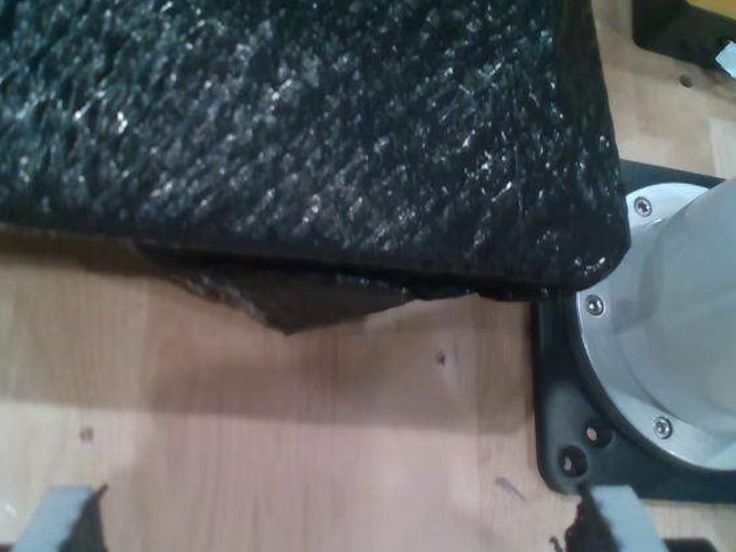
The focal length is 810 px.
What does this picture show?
A shiny, textured black item hangs over a light wooden surface, next to a pale cylindrical base bolted to a black plate.
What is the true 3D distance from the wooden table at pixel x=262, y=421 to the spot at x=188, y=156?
It comes to 11.5 cm.
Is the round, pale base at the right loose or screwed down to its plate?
Screwed down
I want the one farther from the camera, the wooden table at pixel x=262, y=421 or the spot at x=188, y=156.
The wooden table at pixel x=262, y=421 is deeper.
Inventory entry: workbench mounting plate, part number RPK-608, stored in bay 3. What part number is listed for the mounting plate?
The part number listed is RPK-608.
